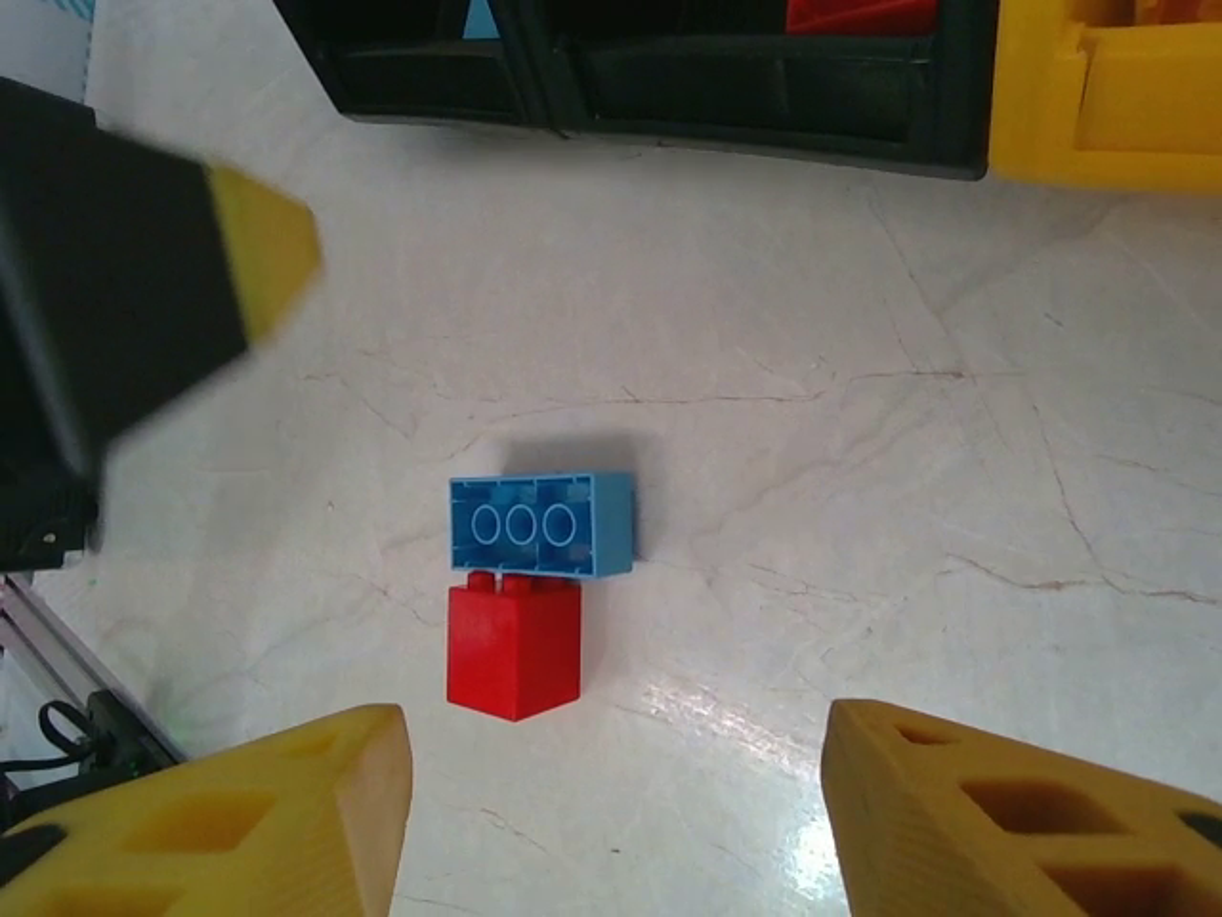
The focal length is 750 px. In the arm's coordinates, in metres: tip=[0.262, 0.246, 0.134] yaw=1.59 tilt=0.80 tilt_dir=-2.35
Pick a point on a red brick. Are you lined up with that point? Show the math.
Red brick: at (516, 650)
Where the gripper would land if it went straight down: (894, 627)
Offset right in the image: about -0.104 m
Offset up in the image: about -0.010 m
Image right, in the arm's axes = (cos(yaw), sin(yaw)) = (cos(1.59), sin(1.59)) = (-0.019, 1.000)
Image up, in the arm's axes = (-sin(yaw), cos(yaw)) = (-1.000, -0.019)
Move = offset right * image right + offset up * image up = -0.104 * (-0.019, 1.000) + (-0.010) * (-1.000, -0.019) = (0.012, -0.104) m
Goal = tip + move = (0.262, 0.246) + (0.012, -0.104) = (0.274, 0.142) m
Length of the move = sqrt(0.012^2 + (-0.104)^2) = 0.105 m
Lined up (within 0.02 m)? 0.105 >= 0.02, so no
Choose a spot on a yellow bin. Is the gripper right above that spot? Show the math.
Yellow bin: at (1079, 115)
Where the gripper would land if it went straight down: (894, 627)
Offset right in the image: about 0.050 m
Offset up in the image: about 0.101 m
Image right, in the arm's axes = (cos(yaw), sin(yaw)) = (cos(1.59), sin(1.59)) = (-0.019, 1.000)
Image up, in the arm's axes = (-sin(yaw), cos(yaw)) = (-1.000, -0.019)
Move = offset right * image right + offset up * image up = 0.050 * (-0.019, 1.000) + 0.101 * (-1.000, -0.019) = (-0.102, 0.048) m
Goal = tip + move = (0.262, 0.246) + (-0.102, 0.048) = (0.160, 0.294) m
Length of the move = sqrt((-0.102)^2 + 0.048^2) = 0.113 m
Lined up (within 0.02 m)? 0.113 >= 0.02, so no
